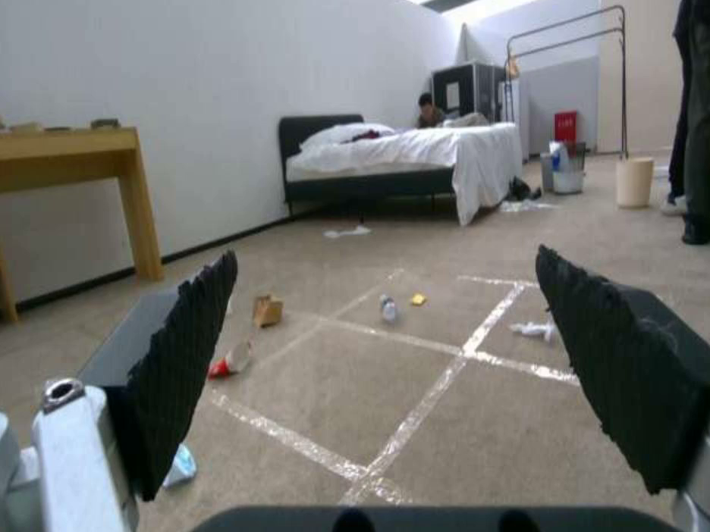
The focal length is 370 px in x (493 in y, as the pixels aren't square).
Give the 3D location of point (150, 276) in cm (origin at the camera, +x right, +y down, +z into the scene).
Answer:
(-143.3, 5.8, 258.9)

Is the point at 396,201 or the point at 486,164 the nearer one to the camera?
the point at 486,164

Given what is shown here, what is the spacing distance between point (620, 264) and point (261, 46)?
10.981ft

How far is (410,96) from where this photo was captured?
5.818m

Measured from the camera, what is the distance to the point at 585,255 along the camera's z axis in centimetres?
182.5

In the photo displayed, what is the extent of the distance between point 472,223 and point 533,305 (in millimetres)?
1418

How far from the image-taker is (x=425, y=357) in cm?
120.2

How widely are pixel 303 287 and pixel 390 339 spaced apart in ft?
2.585

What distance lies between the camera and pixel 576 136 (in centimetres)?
622.1

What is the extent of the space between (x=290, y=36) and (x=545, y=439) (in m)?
3.927

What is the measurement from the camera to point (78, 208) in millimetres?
2553

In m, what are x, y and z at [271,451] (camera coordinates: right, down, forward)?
(-0.208, 0.346, 0.915)

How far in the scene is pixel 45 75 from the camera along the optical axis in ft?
7.844

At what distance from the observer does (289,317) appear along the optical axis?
1.670 m

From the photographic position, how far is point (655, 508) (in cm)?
64.4

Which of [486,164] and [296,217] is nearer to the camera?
[486,164]

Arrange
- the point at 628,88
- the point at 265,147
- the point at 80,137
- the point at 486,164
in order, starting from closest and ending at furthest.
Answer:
the point at 80,137 < the point at 486,164 < the point at 265,147 < the point at 628,88

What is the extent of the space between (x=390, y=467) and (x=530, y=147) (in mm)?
6964

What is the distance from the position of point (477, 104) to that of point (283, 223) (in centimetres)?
366.0

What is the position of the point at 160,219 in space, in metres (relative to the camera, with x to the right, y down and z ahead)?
(-1.554, -0.279, 2.951)

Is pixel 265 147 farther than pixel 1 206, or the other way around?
pixel 265 147

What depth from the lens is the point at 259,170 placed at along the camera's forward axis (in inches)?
144.07

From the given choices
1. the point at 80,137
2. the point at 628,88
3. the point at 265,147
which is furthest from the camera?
the point at 628,88
